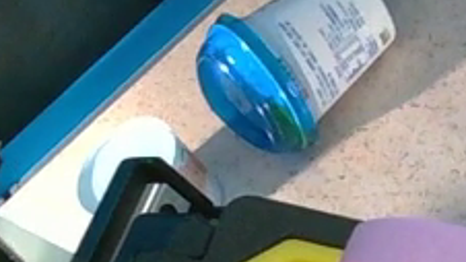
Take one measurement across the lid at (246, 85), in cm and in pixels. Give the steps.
Actual size ~ 9.0 cm
Opposite edges: (206, 38), (301, 149)
Size in pixels = sqrt((301 - 206)**2 + (149 - 38)**2) = 146 px
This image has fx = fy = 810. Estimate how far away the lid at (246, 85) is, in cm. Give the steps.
Distance from the camera = focal length * actual size / size in pixels = 810 * 9.0 / 146 = 49.9 cm
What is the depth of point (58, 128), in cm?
68.7
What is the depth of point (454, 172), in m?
0.463
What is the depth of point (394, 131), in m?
0.500
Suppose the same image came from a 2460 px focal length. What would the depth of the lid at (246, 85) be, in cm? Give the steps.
Distance from the camera = focal length * actual size / size in pixels = 2460 * 9.0 / 146 = 151.6 cm
